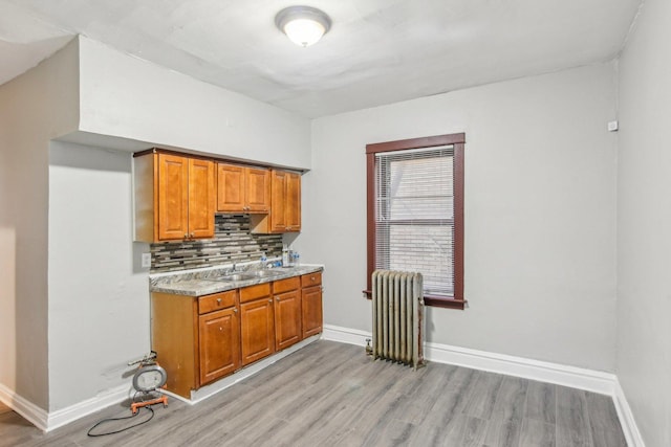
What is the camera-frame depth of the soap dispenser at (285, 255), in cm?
464.1
